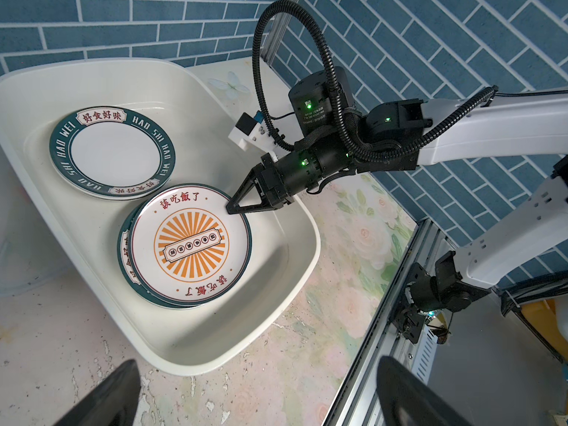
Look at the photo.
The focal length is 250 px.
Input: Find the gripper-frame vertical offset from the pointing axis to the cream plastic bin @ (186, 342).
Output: Down 200 mm
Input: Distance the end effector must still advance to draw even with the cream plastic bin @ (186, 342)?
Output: 180 mm
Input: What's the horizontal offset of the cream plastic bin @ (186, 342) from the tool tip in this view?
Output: Left 94 mm
